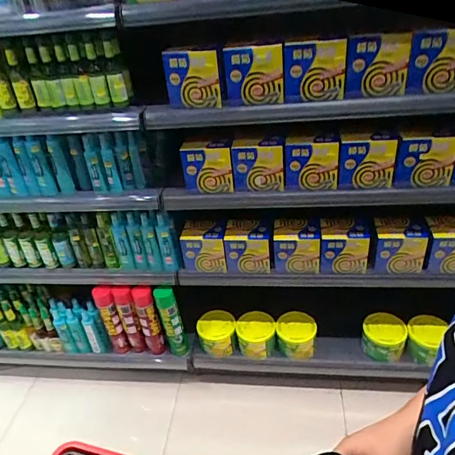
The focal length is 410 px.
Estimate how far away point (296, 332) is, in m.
1.36
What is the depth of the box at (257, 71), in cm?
93.6
